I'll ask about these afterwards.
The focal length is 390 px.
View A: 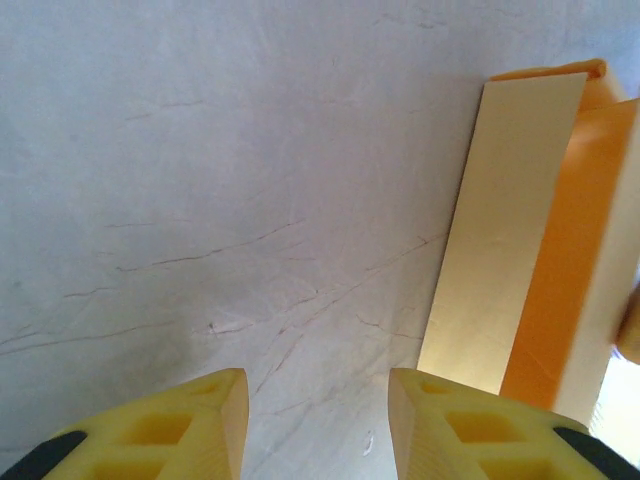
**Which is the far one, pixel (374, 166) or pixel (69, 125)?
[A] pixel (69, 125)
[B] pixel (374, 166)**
[B]

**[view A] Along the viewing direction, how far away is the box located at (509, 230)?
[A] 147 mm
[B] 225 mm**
[A]

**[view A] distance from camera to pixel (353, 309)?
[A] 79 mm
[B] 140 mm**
[B]

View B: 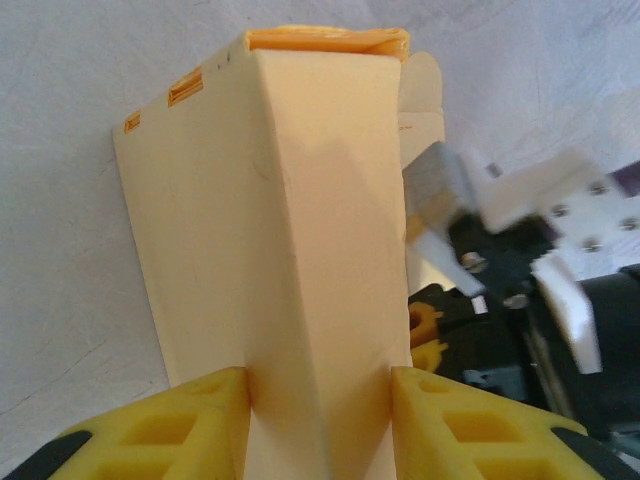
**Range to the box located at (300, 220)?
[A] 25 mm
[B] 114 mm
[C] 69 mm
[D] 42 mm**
[C]

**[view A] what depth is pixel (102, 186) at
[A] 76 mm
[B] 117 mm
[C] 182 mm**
[A]

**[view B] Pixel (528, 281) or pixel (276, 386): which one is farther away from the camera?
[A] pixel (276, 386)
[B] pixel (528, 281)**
[B]

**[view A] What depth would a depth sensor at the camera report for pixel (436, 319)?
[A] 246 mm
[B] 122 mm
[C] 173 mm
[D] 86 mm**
[C]

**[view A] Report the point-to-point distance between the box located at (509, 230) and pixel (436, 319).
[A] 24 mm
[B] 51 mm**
[B]

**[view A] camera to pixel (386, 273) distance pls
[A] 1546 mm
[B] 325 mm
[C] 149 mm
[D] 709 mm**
[C]

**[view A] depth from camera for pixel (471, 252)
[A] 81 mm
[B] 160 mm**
[B]

